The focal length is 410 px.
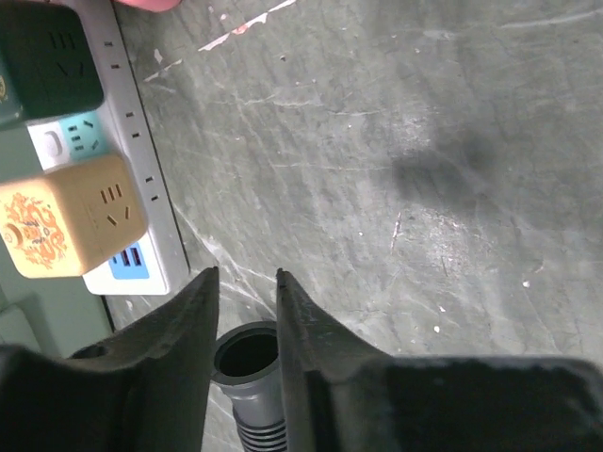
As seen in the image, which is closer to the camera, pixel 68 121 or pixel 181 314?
pixel 181 314

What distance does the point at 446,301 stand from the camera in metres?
0.177

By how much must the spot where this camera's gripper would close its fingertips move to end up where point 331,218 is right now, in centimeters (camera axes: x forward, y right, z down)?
(5.0, 3.4, -2.2)

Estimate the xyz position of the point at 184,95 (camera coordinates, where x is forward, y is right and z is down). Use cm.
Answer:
(23.0, -6.8, -7.6)

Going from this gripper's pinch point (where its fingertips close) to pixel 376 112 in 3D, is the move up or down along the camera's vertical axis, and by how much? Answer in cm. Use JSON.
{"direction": "up", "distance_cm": 6.3}

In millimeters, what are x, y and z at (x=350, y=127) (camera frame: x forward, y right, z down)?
(174, 20, -41)

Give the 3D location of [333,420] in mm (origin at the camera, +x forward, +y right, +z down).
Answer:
(50, 4, 24)

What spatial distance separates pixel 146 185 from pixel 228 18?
11.8cm

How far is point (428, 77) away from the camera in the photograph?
0.485ft

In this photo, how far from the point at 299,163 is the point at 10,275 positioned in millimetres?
306

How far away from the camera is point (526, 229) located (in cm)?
14.8

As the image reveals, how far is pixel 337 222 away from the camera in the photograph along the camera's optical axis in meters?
0.196

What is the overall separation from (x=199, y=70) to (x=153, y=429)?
0.645ft

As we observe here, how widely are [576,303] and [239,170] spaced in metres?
0.161

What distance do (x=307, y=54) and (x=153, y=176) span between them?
0.141m

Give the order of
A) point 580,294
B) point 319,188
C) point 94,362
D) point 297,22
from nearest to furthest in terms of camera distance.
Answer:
point 94,362
point 580,294
point 297,22
point 319,188

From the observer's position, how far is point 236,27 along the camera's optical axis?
19.0 centimetres

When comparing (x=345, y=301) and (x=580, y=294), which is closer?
(x=580, y=294)

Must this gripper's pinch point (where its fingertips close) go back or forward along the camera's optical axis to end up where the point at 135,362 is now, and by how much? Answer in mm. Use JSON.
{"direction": "back", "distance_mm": 83}

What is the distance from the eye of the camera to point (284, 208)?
8.45 inches

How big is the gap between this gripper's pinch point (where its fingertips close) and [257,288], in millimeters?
109

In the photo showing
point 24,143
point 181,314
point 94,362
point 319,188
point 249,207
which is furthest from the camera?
point 24,143

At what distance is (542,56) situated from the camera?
0.416 ft

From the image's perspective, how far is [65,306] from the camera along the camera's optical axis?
39.0 cm

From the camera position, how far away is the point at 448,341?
184 millimetres

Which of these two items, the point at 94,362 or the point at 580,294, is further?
the point at 580,294
